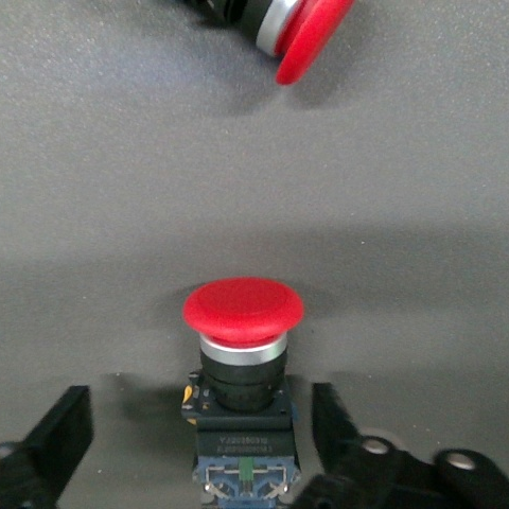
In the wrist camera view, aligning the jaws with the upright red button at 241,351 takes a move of 14 mm to the right and 37 mm up.
